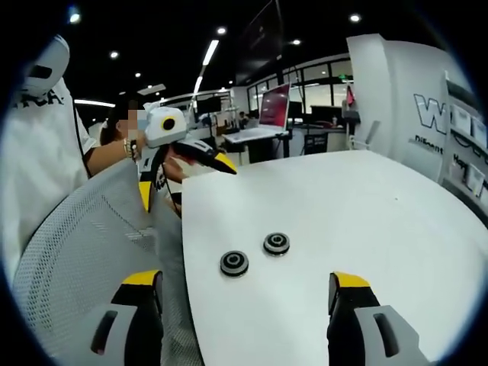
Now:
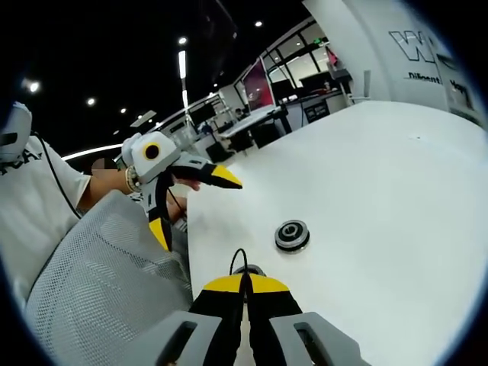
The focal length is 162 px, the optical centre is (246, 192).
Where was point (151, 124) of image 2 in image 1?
[157, 97]
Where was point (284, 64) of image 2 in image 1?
[302, 86]
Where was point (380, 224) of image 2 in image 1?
[344, 253]
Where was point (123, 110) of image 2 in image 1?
[137, 75]
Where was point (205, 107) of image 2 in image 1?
[212, 99]
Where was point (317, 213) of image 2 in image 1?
[298, 233]
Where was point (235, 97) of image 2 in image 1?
[243, 100]
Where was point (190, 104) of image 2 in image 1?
[199, 91]
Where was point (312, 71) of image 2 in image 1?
[325, 102]
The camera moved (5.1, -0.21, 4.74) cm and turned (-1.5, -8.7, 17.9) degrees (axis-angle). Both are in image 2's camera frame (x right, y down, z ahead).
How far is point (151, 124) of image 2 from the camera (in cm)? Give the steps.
Same point in image 1: (157, 97)
Lens distortion: too large to triangulate
Depth ~ 397.4 cm
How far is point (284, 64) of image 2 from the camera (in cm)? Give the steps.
Same point in image 1: (302, 86)
Lens distortion: too large to triangulate
Depth ~ 266.8 cm
